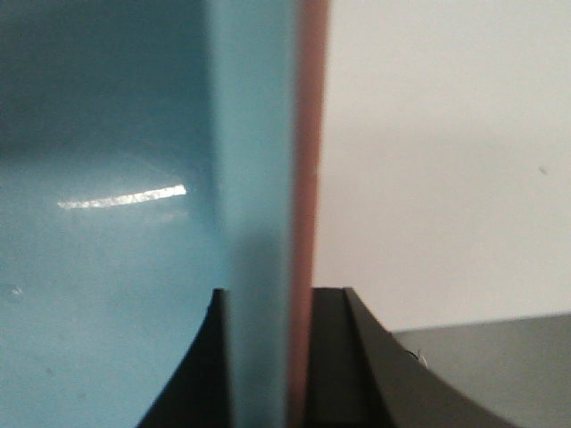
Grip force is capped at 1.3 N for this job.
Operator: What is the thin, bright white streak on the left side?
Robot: A reflection of light
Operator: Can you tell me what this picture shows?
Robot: A close-up view of a blurry upright blue and reddish edge between a glossy blue surface and a plain whitish one, with dark shapes at the bottom.
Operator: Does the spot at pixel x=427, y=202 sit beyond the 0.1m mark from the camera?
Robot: yes
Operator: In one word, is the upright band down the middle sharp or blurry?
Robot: Blurry
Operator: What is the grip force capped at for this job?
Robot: 1.3 N
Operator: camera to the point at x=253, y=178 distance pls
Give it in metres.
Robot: about 0.156m
